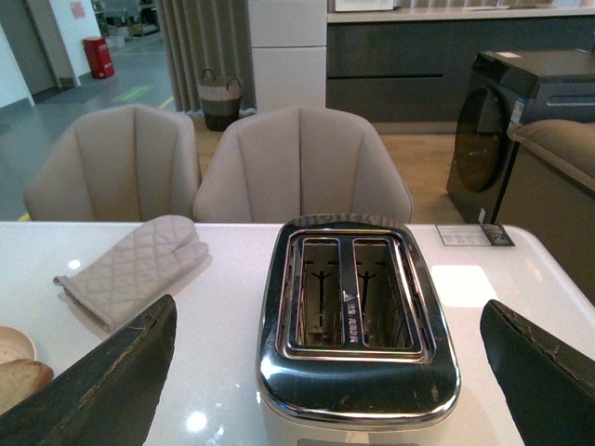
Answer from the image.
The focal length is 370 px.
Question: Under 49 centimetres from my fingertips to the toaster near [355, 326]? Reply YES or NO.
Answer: YES.

